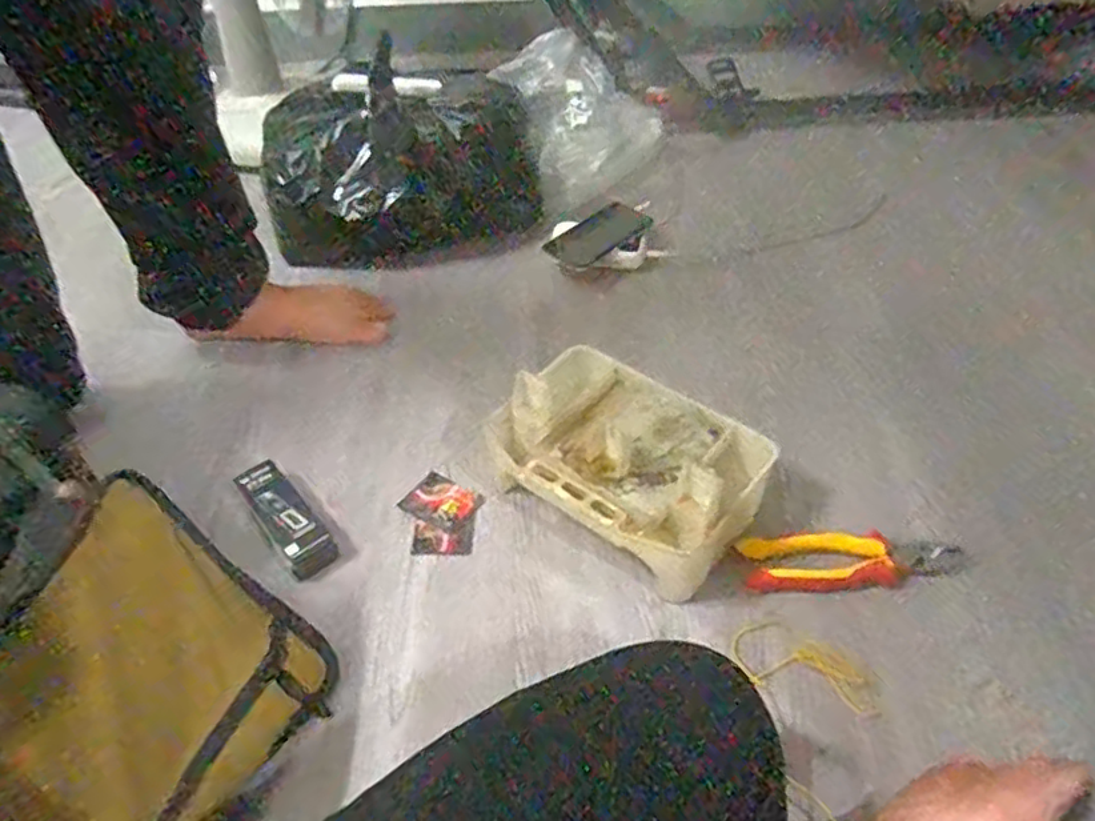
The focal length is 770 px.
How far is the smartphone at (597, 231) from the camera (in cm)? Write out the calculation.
Edge pixels: (542, 244), (644, 242)
Physical size across the view ≈ 13.8 cm
Size in pixels = √((644 - 542)² + (244 - 242)²) = 102 px
Distance = focal length × physical size / size in pixels = 770 × 13.8 / 102 = 104.2 cm
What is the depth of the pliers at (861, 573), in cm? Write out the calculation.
Edge pixels: (739, 555), (961, 549)
Physical size across the view ≈ 20.0 cm
Size in pixels = √((961 - 739)² + (555 - 549)²) = 222 px
Distance = focal length × physical size / size in pixels = 770 × 20.0 / 222 = 69.4 cm
